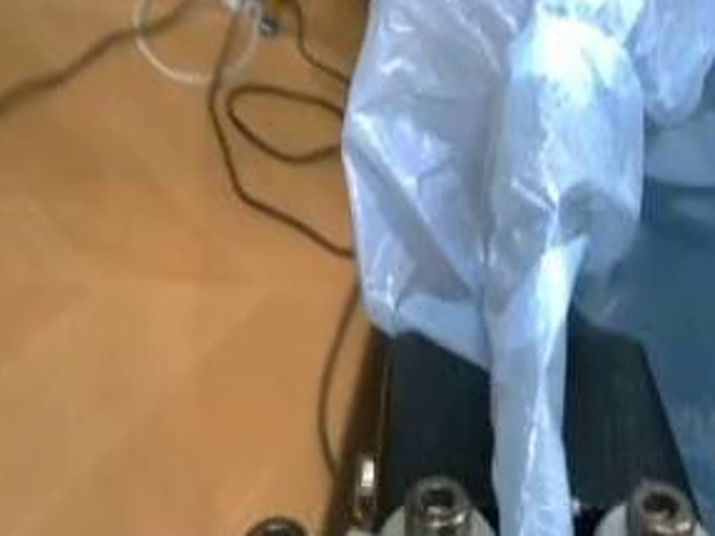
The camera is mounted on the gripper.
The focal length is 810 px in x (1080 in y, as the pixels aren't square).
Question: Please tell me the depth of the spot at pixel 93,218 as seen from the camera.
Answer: Approximately 104 centimetres.

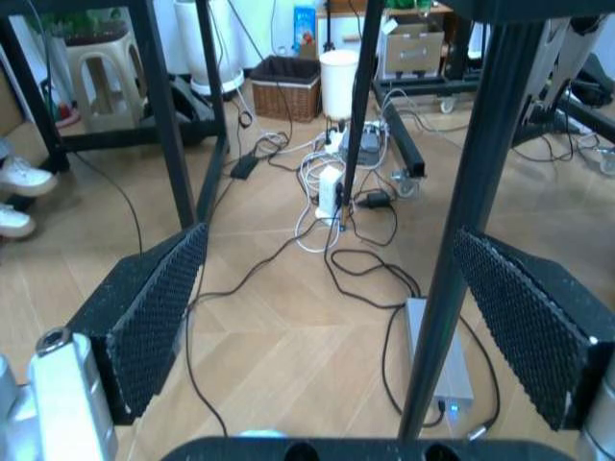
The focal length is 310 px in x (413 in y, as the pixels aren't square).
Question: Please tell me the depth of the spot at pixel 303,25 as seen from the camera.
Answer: Approximately 229 centimetres.

